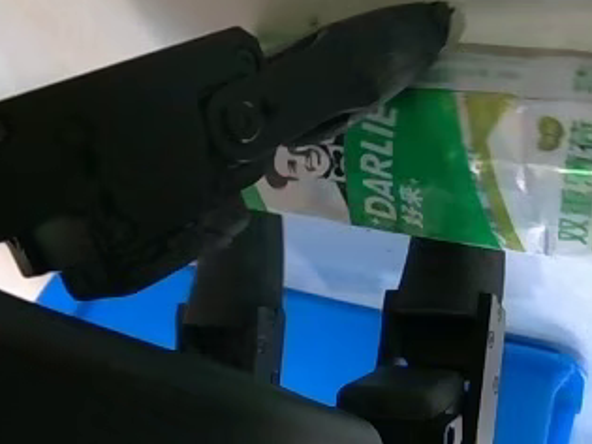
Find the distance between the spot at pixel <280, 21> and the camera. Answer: around 177 millimeters
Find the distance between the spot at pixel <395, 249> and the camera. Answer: around 248 millimeters
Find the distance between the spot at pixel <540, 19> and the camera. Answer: around 146 millimeters
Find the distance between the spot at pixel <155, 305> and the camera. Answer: around 274 millimeters
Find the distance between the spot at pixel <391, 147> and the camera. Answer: around 148 millimeters
